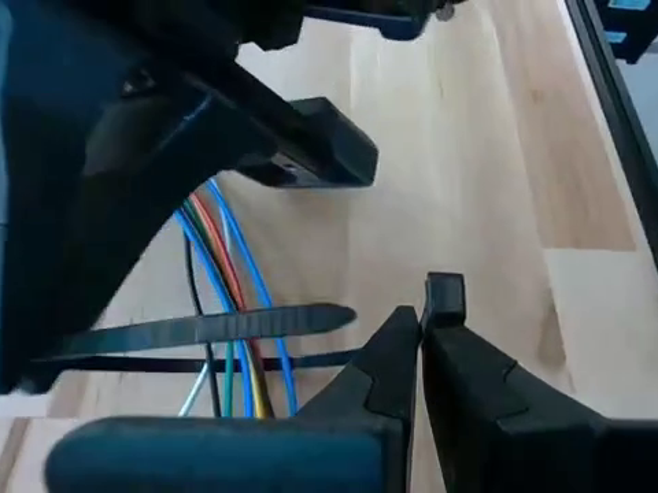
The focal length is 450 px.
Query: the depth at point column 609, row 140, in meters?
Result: 0.218 meters.
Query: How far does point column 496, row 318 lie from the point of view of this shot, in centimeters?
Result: Around 17.2 centimeters.
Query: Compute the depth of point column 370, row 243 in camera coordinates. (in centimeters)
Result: Around 18.8 centimeters.
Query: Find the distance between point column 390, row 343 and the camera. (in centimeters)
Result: It's about 8.1 centimeters away.
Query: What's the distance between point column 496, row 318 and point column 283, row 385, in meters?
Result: That's roughly 0.087 meters.
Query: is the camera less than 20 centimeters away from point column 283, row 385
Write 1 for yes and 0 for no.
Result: 1
